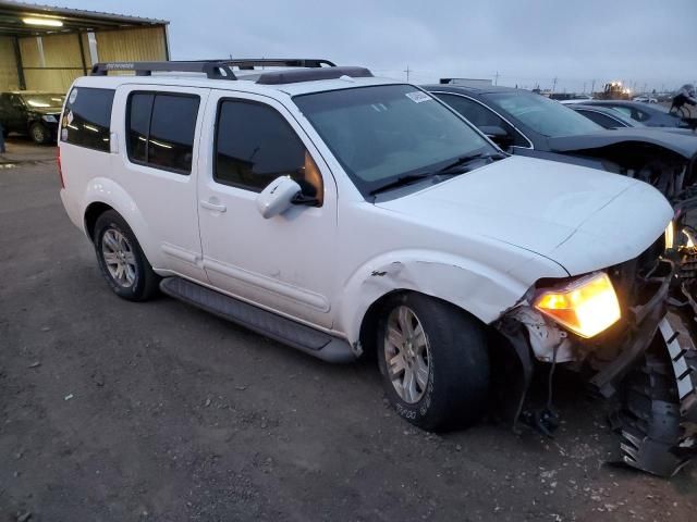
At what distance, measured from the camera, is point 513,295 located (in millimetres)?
2480

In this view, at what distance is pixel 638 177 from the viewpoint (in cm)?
560

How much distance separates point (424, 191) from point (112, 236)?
2998 millimetres

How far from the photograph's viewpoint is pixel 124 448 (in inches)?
120

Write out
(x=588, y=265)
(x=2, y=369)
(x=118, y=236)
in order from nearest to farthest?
(x=588, y=265) → (x=2, y=369) → (x=118, y=236)

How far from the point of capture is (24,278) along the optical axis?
548 cm

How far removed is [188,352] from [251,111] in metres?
1.75

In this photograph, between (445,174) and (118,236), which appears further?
(118,236)

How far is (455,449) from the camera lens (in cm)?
294

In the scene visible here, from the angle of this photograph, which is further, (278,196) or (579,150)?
(579,150)

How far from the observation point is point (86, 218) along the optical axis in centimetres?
500

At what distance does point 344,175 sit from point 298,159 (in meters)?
0.34

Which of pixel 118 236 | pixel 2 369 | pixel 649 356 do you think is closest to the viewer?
pixel 649 356

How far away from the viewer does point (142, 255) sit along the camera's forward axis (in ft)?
15.1

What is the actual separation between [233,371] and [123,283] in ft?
5.74

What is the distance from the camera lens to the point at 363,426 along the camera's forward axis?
125 inches

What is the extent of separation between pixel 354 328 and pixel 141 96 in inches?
99.3

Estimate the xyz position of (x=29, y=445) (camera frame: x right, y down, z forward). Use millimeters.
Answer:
(-1737, 1006, 3100)

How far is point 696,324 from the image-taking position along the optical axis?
9.80 feet

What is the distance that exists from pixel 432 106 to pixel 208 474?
9.37 feet

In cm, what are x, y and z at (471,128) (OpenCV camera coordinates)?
(89, -96, 413)

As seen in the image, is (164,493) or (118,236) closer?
(164,493)

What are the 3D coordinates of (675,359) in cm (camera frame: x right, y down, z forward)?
(160, 48, 278)
